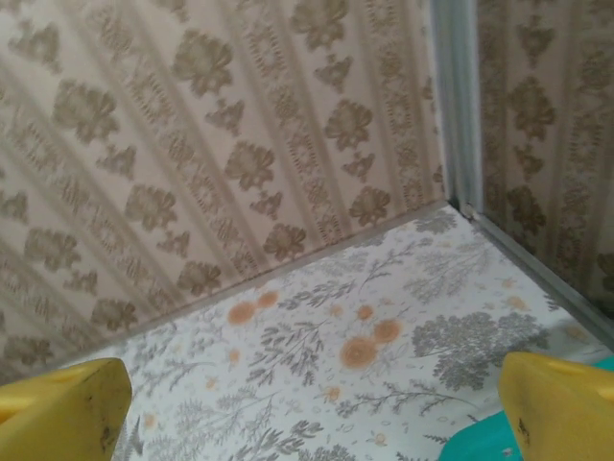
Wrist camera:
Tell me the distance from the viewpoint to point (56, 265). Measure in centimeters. 49.8 centimeters
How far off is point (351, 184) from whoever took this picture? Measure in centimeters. 54.6 centimeters
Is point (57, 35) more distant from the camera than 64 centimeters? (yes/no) No
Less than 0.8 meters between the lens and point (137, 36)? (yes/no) Yes
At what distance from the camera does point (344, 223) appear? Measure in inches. 22.8 inches
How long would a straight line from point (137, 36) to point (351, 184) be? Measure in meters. 0.318 meters
